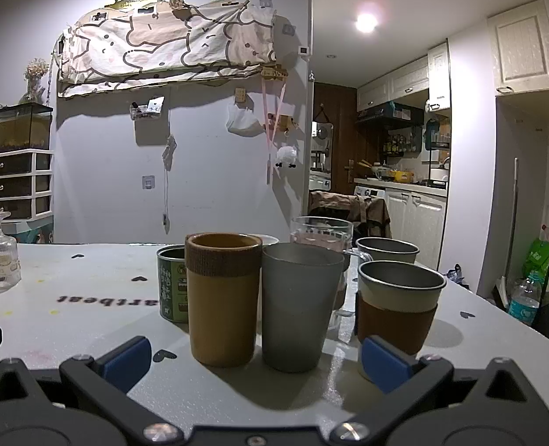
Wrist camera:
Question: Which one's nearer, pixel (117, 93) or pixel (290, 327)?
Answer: pixel (290, 327)

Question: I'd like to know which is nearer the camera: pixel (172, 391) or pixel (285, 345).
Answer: pixel (172, 391)

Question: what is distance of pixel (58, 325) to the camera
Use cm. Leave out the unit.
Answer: 32.1

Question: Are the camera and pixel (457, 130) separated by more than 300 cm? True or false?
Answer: false

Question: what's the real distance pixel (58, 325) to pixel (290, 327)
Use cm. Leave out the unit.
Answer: 28.4

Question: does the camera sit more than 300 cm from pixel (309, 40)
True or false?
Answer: false

